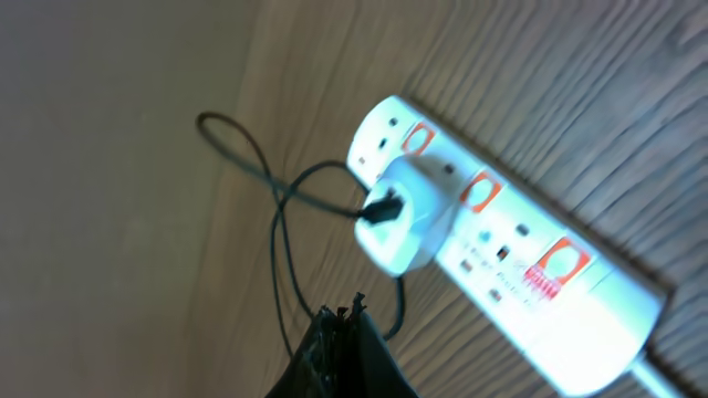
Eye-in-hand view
Find the strip and give the pixel.
<520, 260>
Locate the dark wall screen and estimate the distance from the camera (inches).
not in the image
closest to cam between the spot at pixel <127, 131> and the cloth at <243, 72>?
no cloth in view
